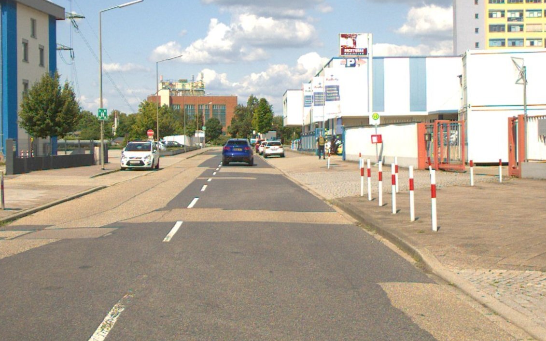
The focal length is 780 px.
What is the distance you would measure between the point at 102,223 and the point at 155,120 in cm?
6373

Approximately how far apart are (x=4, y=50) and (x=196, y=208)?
139 feet

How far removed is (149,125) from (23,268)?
69.8 meters

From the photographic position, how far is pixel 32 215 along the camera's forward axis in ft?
58.6

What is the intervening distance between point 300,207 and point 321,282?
10488mm

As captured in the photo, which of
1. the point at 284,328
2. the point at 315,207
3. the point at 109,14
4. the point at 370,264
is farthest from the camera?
the point at 109,14

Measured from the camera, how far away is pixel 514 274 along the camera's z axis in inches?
373

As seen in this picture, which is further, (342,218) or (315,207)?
(315,207)

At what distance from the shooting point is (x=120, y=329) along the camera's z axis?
22.2ft

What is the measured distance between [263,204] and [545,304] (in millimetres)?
13050

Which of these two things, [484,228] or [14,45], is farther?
[14,45]

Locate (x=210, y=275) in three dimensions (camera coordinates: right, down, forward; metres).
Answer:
(-0.76, 1.21, 9.49)

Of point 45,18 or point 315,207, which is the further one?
point 45,18

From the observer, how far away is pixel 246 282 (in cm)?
906

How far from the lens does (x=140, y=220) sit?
54.9 ft

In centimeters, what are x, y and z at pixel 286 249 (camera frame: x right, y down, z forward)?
(20, 113, 1172)

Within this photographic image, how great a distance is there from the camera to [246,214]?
17.5m

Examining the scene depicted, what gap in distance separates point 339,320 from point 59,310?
2.69 metres

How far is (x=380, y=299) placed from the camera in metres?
8.22

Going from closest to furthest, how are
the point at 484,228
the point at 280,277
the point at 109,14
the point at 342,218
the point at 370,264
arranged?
the point at 280,277 → the point at 370,264 → the point at 484,228 → the point at 342,218 → the point at 109,14

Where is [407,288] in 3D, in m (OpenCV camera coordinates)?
(1.51, 1.26, 8.86)

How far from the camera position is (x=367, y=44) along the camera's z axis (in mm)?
44029

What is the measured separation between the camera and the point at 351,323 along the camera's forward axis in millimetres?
7039
